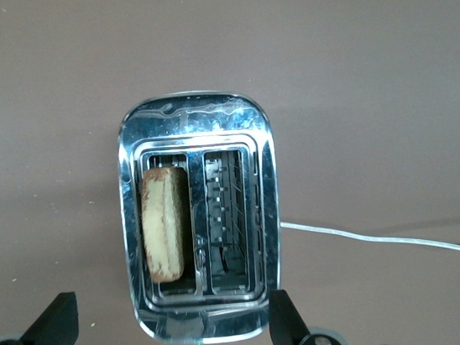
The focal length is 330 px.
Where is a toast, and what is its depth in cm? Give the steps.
Location: (165, 224)
Endpoints: (162, 167), (170, 282)
Size in the image = √((170 - 162)² + (282 - 167)²) = 115 px
True size ≈ 10.2 cm
Depth = focal length × true size / size in the image = 330 × 10.2 / 115 = 29.3 cm
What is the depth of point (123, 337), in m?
0.52
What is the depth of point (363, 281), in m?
0.50
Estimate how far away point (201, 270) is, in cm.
31.8
